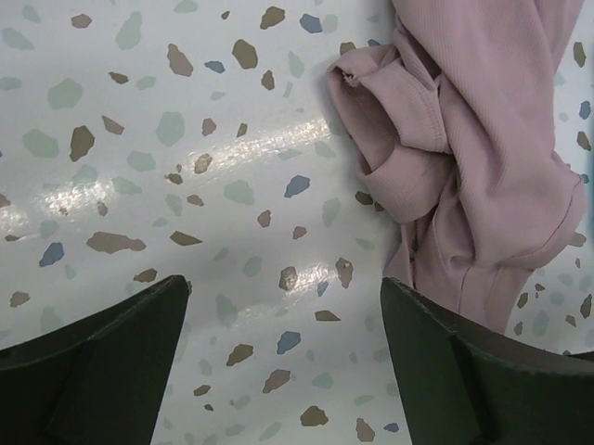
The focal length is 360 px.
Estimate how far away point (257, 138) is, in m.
0.229
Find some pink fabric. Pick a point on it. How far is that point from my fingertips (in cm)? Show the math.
Where the fingertips would meet: pixel (282, 285), depth ~ 14.8 cm
Pink fabric: pixel (444, 108), depth ~ 21.6 cm
Forward = object depth - fingertip depth = 21.6 - 14.8 = 6.8 cm
Right of the fingertips ~ 9.3 cm
Down from the fingertips ~ -9.5 cm
Total distance = sqrt(forward**2 + right**2 + down**2) = sqrt(6.8**2 + 9.3**2 + (-9.5)**2) = 14.9 cm
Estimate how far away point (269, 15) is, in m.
0.229
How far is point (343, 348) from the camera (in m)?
0.248
